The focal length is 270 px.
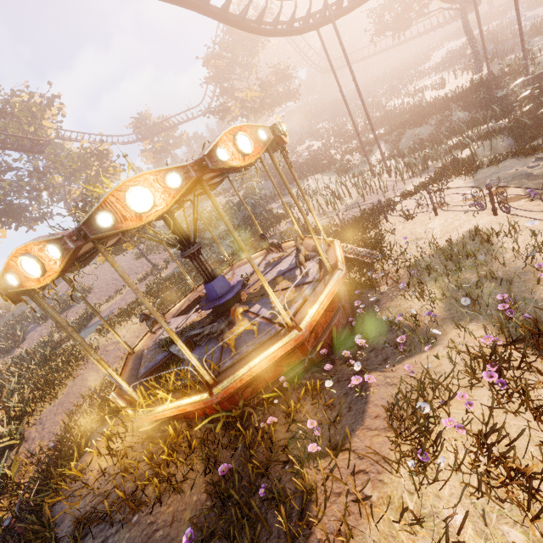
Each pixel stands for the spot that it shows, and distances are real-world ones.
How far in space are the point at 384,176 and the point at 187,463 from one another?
17.7 metres

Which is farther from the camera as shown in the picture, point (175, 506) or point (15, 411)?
point (15, 411)

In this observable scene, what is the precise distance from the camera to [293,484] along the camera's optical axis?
12.2 ft

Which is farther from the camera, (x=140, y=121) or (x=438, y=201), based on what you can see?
(x=140, y=121)

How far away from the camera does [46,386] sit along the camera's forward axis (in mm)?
11367

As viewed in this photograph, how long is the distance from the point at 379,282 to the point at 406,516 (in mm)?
6174

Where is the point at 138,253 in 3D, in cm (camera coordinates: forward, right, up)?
(2831, -1385, 190)

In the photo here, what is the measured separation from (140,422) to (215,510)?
2.59 m

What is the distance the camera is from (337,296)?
7.11 m

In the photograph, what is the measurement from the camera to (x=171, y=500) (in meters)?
4.81

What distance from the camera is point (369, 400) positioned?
4840 millimetres

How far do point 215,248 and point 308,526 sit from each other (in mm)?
18185

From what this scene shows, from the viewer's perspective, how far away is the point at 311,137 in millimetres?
37281

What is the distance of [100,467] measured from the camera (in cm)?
548

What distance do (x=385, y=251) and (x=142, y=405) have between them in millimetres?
8339

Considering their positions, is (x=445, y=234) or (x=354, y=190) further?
(x=354, y=190)

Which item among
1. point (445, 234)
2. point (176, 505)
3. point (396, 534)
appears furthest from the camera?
point (445, 234)

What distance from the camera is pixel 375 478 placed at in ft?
11.5

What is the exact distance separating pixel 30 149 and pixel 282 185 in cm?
2472

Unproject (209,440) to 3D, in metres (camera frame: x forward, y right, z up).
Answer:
(5.47, -1.26, -3.41)

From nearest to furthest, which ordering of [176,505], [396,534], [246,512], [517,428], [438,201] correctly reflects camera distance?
1. [396,534]
2. [517,428]
3. [246,512]
4. [176,505]
5. [438,201]

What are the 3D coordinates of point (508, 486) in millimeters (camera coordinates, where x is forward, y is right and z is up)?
(3029, 2646, -2400)

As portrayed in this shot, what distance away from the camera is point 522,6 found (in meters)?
41.4
